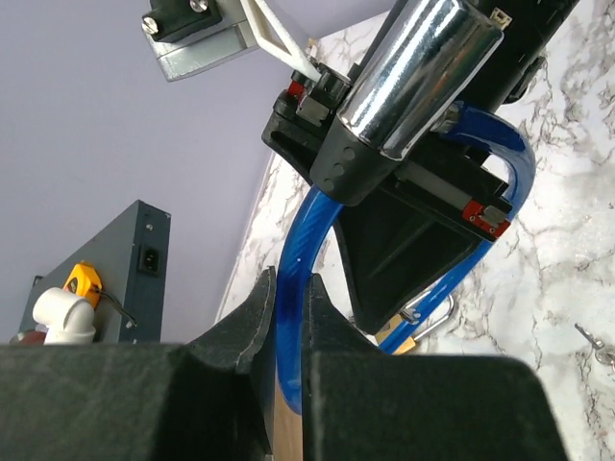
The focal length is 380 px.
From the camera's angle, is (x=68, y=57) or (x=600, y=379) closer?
(x=600, y=379)

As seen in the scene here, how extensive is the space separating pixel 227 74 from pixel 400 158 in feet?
2.455

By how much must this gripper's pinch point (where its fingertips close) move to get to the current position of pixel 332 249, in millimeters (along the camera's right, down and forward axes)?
(44, 5, 473)

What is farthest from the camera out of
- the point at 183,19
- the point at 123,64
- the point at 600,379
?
the point at 123,64

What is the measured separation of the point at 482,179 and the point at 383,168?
1.98 inches

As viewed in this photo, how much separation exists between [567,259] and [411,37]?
1.317 feet

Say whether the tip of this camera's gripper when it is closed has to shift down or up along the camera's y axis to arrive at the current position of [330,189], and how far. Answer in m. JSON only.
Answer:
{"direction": "up", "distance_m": 0.033}

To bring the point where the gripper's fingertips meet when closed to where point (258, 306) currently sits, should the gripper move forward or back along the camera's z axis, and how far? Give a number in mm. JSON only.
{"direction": "back", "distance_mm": 44}

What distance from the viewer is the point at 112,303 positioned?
1.169 feet

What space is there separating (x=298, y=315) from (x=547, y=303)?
37.2 cm

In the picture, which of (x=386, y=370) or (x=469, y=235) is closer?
(x=386, y=370)

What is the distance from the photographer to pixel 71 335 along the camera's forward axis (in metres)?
0.328

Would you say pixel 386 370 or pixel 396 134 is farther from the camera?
pixel 396 134

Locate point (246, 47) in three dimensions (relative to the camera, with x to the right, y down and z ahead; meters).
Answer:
(-0.024, -0.070, 0.139)

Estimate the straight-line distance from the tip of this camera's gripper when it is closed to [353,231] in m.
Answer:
0.040

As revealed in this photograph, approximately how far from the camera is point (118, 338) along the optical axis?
33.1 cm

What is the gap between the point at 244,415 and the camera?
7.0 centimetres

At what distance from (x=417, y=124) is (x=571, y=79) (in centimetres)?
49.1

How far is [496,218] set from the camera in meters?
0.143

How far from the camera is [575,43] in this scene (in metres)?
0.470

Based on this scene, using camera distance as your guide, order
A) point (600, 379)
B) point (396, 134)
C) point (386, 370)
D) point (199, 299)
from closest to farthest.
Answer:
point (386, 370)
point (396, 134)
point (600, 379)
point (199, 299)

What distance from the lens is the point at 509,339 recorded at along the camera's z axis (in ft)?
1.332

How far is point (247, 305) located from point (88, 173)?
607 mm

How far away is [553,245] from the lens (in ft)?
1.342

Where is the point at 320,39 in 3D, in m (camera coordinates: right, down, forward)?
(0.024, -0.456, 0.873)

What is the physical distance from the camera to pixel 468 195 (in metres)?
0.140

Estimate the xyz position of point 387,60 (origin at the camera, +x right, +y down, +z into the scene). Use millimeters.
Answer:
(19, -43, 93)
